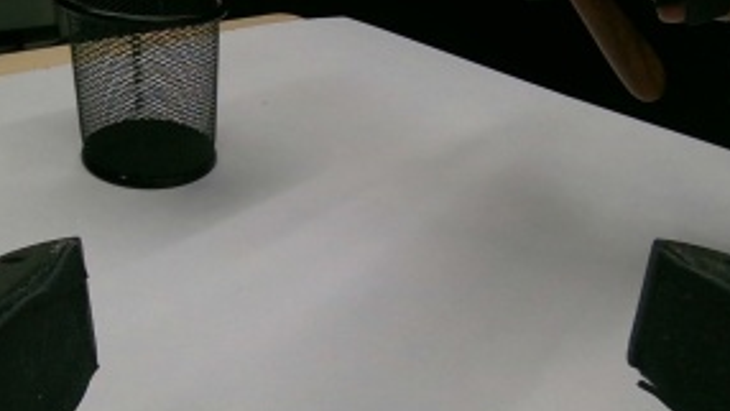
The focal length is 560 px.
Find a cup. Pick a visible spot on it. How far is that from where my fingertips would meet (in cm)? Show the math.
Where the fingertips would meet: at (375, 267), depth: about 11.2 cm
Cup: at (141, 19), depth: about 26.9 cm
Forward = object depth - fingertip depth = 26.9 - 11.2 = 15.7 cm
Right of the fingertips: about -10.0 cm
Down from the fingertips: about -11.8 cm
Distance = sqrt(forward^2 + right^2 + down^2) = sqrt(15.7^2 + (-10.0)^2 + (-11.8)^2) = 22.0 cm
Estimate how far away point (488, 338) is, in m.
0.271
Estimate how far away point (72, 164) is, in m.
0.339
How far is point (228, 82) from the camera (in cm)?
47.4
